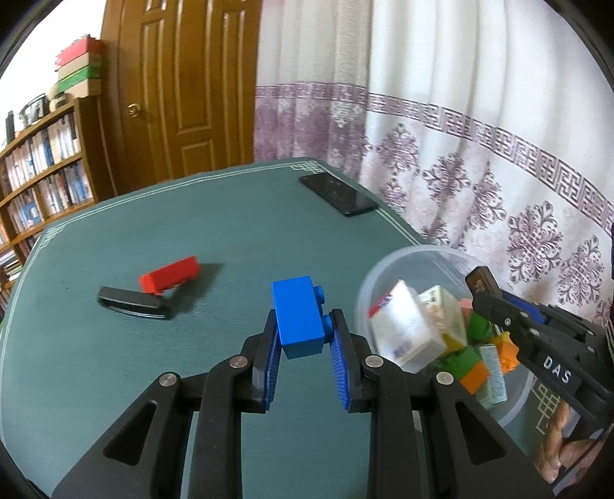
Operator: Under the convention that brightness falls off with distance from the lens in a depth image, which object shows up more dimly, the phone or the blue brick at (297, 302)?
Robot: The phone.
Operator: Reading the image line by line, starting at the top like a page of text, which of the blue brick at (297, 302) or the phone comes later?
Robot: The blue brick.
